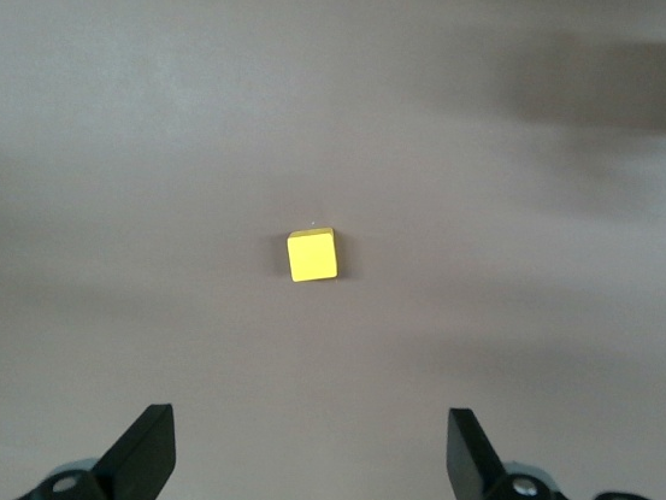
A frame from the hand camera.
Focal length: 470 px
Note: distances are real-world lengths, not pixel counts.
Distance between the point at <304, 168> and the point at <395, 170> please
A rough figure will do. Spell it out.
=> one hundred six millimetres
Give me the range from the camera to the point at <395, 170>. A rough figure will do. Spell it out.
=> five hundred thirty-eight millimetres
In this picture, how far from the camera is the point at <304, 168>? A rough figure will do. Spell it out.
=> five hundred forty-four millimetres
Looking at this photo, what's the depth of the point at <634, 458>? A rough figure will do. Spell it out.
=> five hundred eighty-nine millimetres
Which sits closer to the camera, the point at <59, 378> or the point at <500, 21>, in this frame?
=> the point at <500, 21>
